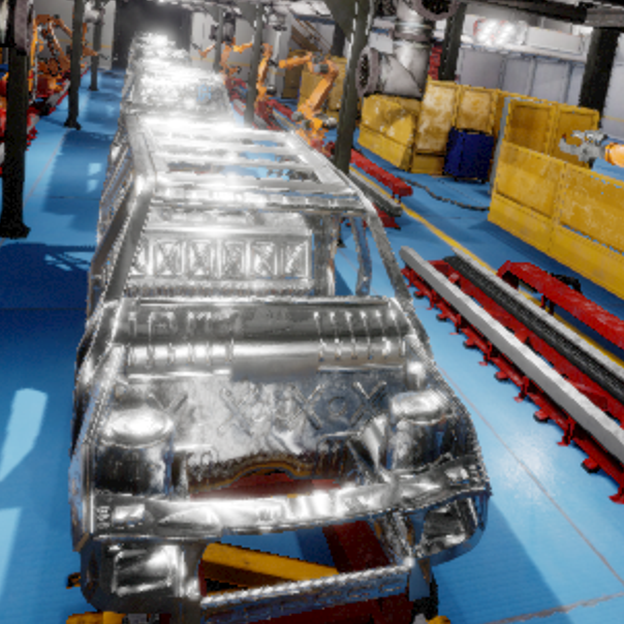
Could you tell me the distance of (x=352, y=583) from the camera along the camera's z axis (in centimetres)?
289

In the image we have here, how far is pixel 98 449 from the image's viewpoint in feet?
9.60

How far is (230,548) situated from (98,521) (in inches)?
48.0

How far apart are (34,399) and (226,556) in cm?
219

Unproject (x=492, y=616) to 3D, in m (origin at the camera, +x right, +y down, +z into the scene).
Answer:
(0.96, 1.52, 3.70)

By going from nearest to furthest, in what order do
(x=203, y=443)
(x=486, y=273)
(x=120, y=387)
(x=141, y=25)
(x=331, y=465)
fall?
(x=120, y=387) < (x=203, y=443) < (x=331, y=465) < (x=486, y=273) < (x=141, y=25)

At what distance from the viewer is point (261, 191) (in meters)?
3.99

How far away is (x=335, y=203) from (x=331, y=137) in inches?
627

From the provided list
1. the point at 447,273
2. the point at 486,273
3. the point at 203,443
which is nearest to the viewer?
the point at 203,443

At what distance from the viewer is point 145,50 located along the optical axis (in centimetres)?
1793

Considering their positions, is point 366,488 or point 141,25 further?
point 141,25

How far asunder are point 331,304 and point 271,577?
1345 mm

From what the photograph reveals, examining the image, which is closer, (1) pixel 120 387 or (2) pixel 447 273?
(1) pixel 120 387

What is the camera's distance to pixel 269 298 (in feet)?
12.1

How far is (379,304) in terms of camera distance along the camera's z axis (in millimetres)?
3839

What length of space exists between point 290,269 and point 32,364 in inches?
82.6

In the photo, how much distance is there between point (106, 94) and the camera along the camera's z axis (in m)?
22.0

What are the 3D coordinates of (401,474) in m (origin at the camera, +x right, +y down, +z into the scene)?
(0.45, 0.74, 3.36)

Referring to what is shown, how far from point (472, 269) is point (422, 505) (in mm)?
5581

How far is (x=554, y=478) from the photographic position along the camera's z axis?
15.8 ft

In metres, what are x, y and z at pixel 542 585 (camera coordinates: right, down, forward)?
(1.30, 1.48, 3.91)

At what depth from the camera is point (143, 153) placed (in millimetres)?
4470

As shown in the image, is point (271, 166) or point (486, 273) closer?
point (271, 166)
